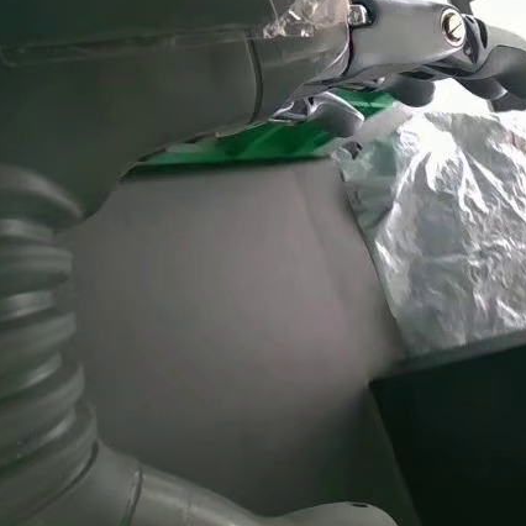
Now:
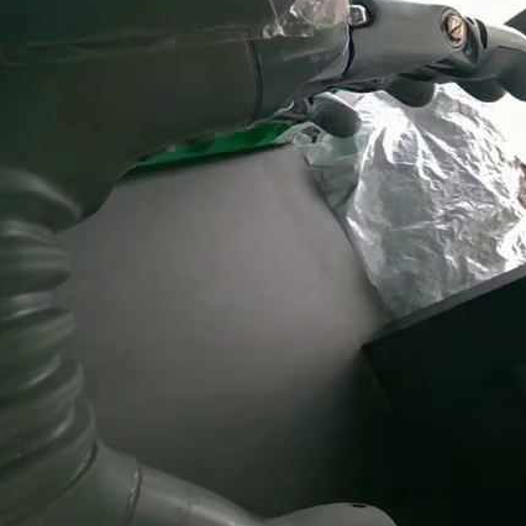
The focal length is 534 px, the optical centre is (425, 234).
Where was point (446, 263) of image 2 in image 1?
[474, 303]
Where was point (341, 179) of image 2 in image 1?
[375, 200]
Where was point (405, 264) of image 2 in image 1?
[430, 299]
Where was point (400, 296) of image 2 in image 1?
[420, 332]
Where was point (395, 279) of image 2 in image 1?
[418, 313]
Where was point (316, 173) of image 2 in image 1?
[350, 191]
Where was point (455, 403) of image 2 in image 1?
[460, 461]
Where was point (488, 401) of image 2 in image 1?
[497, 467]
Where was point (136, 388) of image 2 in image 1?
[113, 403]
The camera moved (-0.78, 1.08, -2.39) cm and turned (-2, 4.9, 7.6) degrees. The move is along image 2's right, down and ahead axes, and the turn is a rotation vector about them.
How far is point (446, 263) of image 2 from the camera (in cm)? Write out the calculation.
Same point in image 1: (474, 303)
Lens distortion: small
Corrected for the turn = (474, 303) rotated by (2, -4.9, -7.6) degrees = (436, 280)
Parallax in y = 280 − 263 = 17 px
Pixels from centre = 280 − 234 = 46 px
Depth = (focal length × move down − pixels from centre × move ahead) ÷ parallax = (534 × 1.08 − 46 × (-2.39)) ÷ 17 = (576.72 − (-109.94)) ÷ 17 = 686.66 ÷ 17 = 40.4 cm
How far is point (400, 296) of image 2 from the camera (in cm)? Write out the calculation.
Same point in image 1: (420, 332)
Lens distortion: small
Corrected for the turn = (420, 332) rotated by (2, -4.9, -7.6) degrees = (386, 316)
Parallax in y = 316 − 296 = 20 px
Pixels from centre = 316 − 234 = 82 px
Depth = (focal length × move down − pixels from centre × move ahead) ÷ parallax = (534 × 1.08 − 82 × (-2.39)) ÷ 20 = (576.72 − (-195.98)) ÷ 20 = 772.7 ÷ 20 = 38.6 cm
